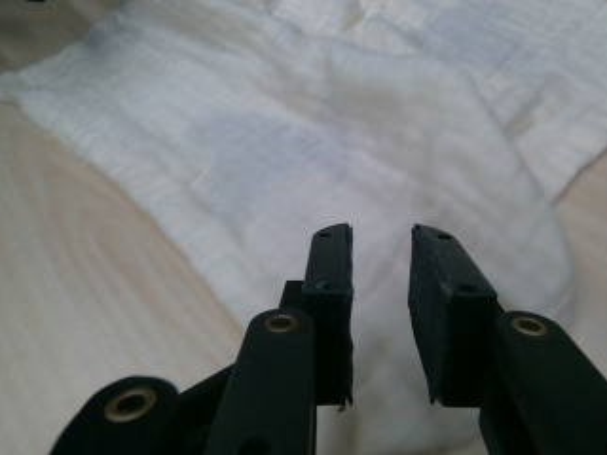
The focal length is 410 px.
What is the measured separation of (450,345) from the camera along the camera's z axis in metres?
0.072

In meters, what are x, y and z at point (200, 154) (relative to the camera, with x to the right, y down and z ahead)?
(-0.047, -0.034, 0.195)

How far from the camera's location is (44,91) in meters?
0.241

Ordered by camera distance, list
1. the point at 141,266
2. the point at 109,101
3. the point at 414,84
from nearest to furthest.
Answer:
the point at 141,266
the point at 414,84
the point at 109,101

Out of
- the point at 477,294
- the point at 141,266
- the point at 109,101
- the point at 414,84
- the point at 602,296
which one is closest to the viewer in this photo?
the point at 477,294

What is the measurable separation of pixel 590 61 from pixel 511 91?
1.72 inches

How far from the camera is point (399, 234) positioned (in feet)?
0.510

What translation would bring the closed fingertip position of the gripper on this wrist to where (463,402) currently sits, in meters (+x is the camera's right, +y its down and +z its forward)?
(0.011, 0.026, -0.038)

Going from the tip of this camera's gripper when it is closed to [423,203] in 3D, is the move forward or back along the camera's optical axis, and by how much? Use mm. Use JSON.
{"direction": "forward", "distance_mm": 49}

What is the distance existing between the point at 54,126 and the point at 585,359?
9.80 inches

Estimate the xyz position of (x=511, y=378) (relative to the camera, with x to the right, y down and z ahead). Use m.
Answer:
(0.031, 0.023, 0.059)

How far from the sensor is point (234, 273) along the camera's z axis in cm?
16.0

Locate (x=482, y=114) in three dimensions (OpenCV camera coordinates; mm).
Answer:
(81, -51, 179)

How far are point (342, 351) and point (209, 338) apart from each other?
0.086m

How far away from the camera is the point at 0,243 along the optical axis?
18.9 cm

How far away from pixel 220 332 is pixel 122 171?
0.097m

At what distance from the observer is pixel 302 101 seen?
7.94 inches

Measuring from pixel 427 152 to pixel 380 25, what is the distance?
0.093m

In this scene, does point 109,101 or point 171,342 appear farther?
point 109,101

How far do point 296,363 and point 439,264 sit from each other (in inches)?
1.44

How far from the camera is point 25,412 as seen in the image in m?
0.147

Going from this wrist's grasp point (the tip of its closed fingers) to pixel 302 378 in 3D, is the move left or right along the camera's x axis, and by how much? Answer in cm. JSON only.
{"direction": "left", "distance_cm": 1.9}

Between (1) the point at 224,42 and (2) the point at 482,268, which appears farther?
(1) the point at 224,42

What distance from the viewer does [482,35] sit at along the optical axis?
0.206 meters

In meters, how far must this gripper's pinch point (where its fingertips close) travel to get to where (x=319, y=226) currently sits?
0.054

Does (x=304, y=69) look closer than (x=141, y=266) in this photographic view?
No

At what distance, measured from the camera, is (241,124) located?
0.201 metres
